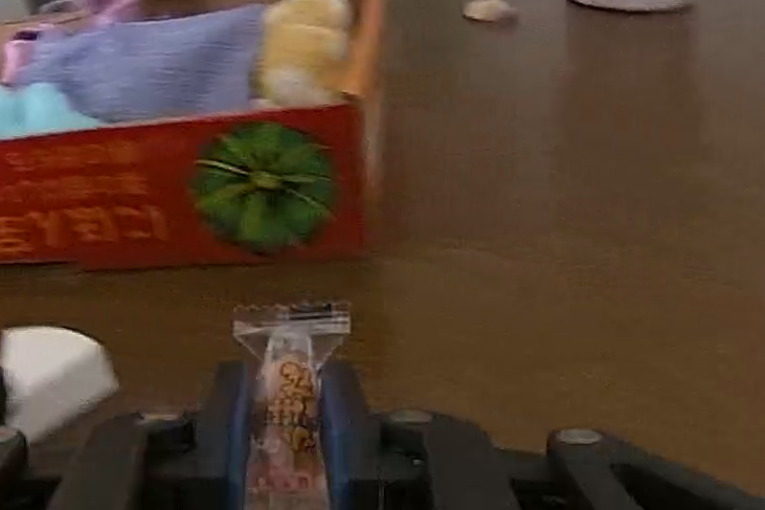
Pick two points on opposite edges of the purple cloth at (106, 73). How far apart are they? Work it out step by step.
True size ≈ 13.3 cm
Opposite edges: (19, 83), (256, 56)
Size in the image = sqrt((256 - 19)^2 + (83 - 56)^2) = 239 px
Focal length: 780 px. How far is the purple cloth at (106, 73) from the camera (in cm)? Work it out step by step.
Depth = focal length * true size / size in the image = 780 * 13.3 / 239 = 43.4 cm
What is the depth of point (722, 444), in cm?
19.7
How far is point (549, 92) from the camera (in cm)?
43.0
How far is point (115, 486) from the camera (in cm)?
8.3
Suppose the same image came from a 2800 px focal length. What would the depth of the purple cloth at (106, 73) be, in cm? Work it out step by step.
Depth = focal length * true size / size in the image = 2800 * 13.3 / 239 = 155.8 cm
